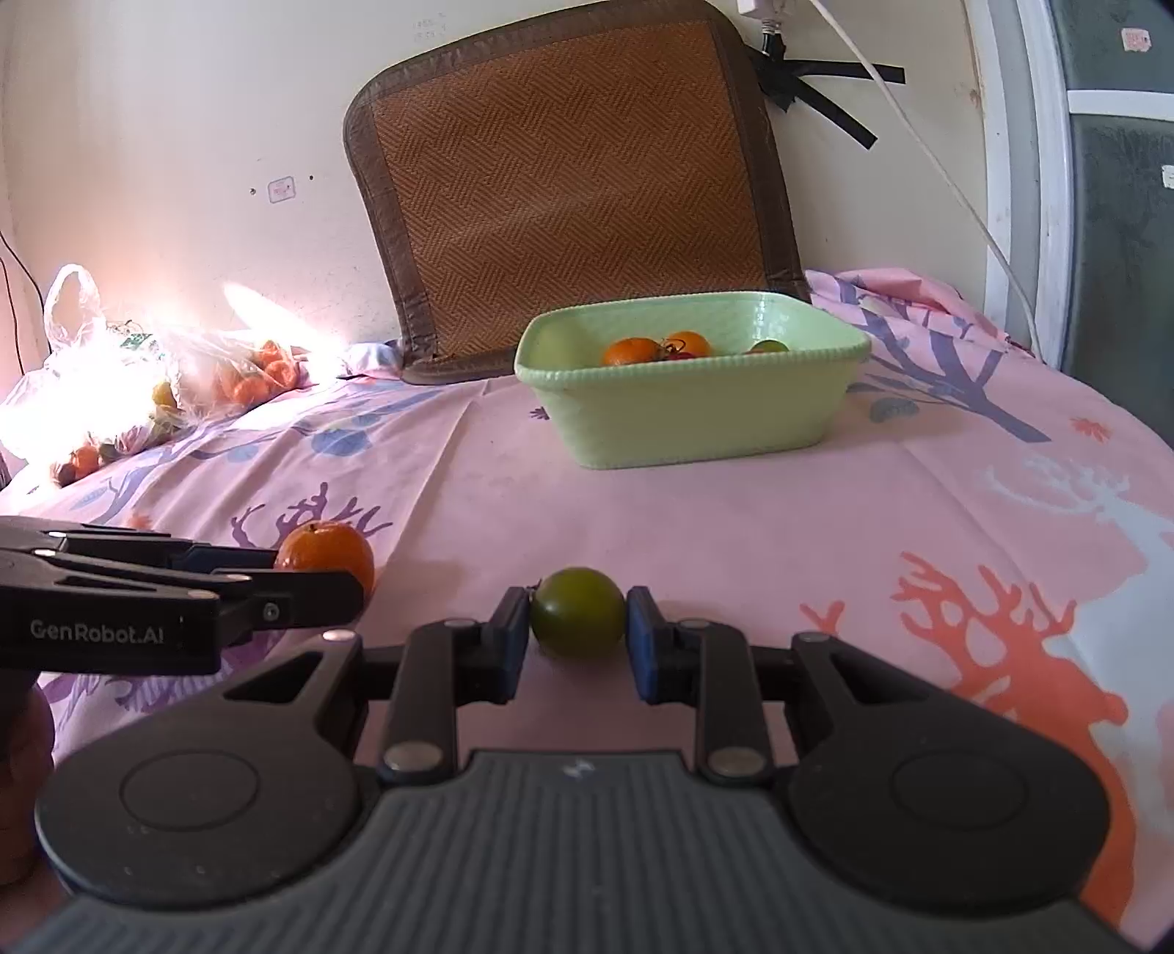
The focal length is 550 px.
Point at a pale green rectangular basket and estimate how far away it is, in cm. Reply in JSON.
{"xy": [735, 402], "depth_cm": 23.1}
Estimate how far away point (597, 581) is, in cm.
13.8
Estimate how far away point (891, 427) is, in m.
0.259
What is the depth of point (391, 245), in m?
0.488
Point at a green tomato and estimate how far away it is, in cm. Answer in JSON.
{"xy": [577, 607], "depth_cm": 13.3}
